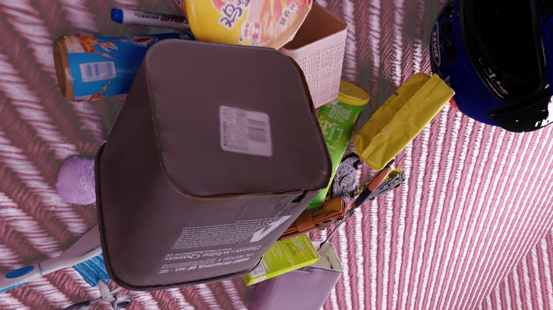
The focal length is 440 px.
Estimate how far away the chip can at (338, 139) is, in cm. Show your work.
Opposite edges: (361, 88), (307, 209)
Physical size across the line of sight ≈ 21.5 cm
Apparent size = √((361 − 307)² + (209 − 88)²) = 133 px
Distance = focal length × physical size / apparent size = 440 × 21.5 / 133 = 71.1 cm
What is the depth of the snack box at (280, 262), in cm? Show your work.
Opposite edges: (242, 277), (317, 251)
Physical size across the line of sight ≈ 14.8 cm
Apparent size = √((317 − 242)² + (277 − 251)²) = 79 px
Distance = focal length × physical size / apparent size = 440 × 14.8 / 79 = 82.4 cm
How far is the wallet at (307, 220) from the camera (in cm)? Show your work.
Opposite edges: (277, 239), (345, 209)
Physical size across the line of sight ≈ 13.2 cm
Apparent size = √((345 − 277)² + (239 − 209)²) = 74 px
Distance = focal length × physical size / apparent size = 440 × 13.2 / 74 = 78.5 cm
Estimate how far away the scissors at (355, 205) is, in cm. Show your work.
Opposite edges: (391, 166), (319, 244)
Physical size across the line of sight ≈ 19.8 cm
Apparent size = √((391 − 319)² + (244 − 166)²) = 106 px
Distance = focal length × physical size / apparent size = 440 × 19.8 / 106 = 82.2 cm
